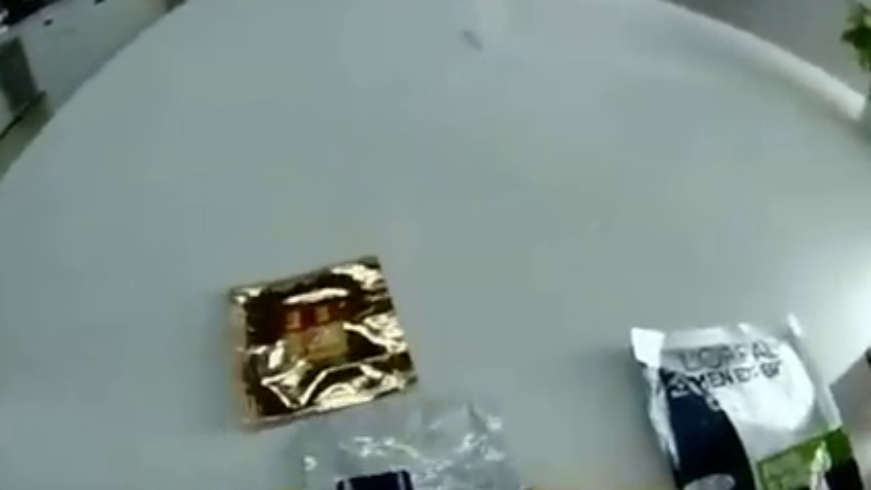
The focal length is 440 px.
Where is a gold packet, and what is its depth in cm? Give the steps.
Pixel: (320, 336)
Endpoints: (238, 359), (399, 322)
Span in pixels = √((399 − 238)² + (359 − 322)²) = 165 px
Real span ≈ 6.2 cm
Distance = focal length × real span / span in pixels = 440 × 6.2 / 165 = 16.5 cm
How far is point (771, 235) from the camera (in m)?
0.199
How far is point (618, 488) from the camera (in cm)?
12.1
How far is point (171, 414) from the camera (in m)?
0.138
